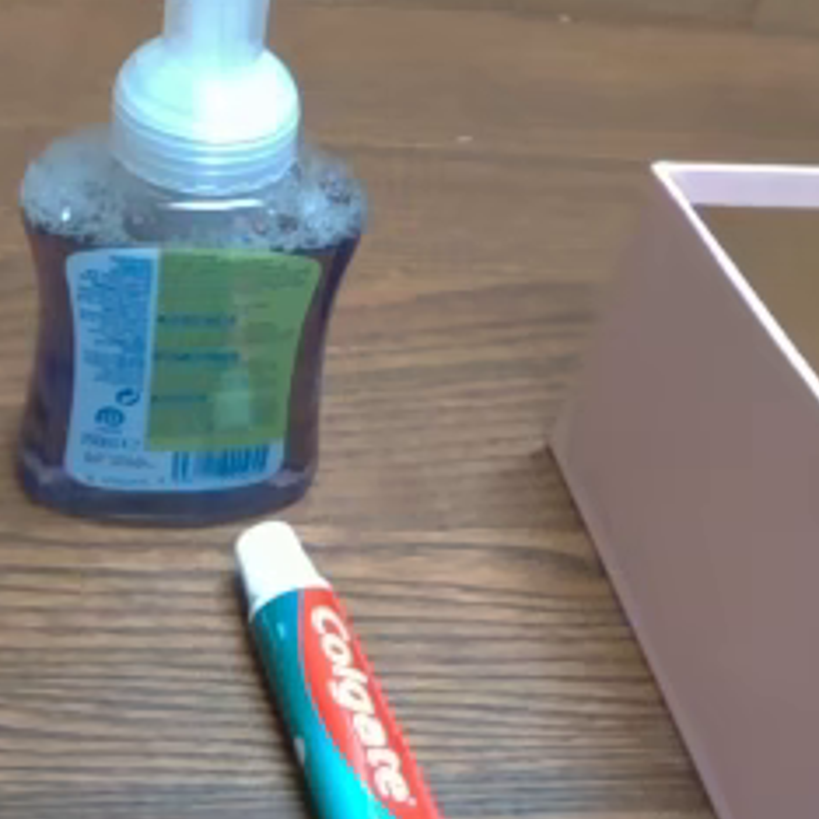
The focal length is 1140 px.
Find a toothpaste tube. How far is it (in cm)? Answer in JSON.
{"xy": [348, 747], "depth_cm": 24.4}
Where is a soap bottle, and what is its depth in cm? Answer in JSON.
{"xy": [183, 285], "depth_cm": 25.4}
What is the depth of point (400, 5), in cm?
62.1
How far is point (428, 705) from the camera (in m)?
0.276
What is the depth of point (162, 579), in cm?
29.4
